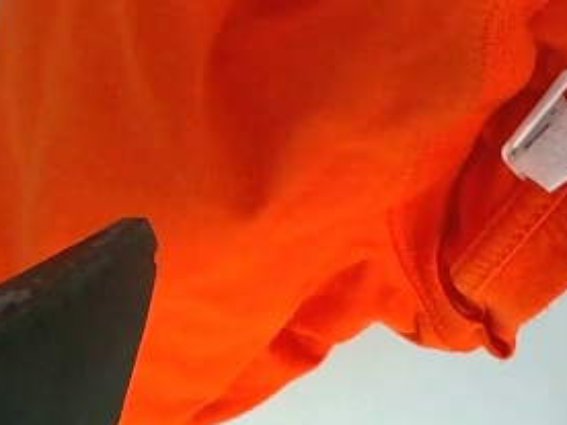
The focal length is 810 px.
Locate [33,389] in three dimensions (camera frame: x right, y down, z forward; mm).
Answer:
(-31, 22, 107)

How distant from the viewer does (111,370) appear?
13.4 centimetres

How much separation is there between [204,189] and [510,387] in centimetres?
23.1

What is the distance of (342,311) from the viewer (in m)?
0.27

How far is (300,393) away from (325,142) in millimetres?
156

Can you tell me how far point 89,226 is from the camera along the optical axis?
188 mm

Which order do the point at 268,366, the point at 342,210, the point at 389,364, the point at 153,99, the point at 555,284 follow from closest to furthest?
the point at 153,99 < the point at 342,210 < the point at 555,284 < the point at 268,366 < the point at 389,364

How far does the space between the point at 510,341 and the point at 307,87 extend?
14.2 centimetres

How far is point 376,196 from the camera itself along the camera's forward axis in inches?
8.00

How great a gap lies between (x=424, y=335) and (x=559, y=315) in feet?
0.31

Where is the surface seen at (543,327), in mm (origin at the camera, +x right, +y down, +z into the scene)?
(115, 51, 350)

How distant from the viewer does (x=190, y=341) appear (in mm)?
214

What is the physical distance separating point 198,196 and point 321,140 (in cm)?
3.0

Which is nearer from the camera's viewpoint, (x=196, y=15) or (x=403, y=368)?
(x=196, y=15)

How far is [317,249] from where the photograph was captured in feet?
0.68

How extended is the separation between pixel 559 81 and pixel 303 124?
7.3 centimetres

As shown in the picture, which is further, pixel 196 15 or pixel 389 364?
pixel 389 364

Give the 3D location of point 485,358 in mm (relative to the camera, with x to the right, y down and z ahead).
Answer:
(87, 63, 344)

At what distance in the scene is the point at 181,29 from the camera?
0.17 m

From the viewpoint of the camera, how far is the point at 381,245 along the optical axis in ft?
0.84

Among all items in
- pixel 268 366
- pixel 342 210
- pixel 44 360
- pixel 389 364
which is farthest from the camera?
pixel 389 364

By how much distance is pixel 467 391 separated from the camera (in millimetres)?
346

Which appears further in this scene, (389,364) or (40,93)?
(389,364)
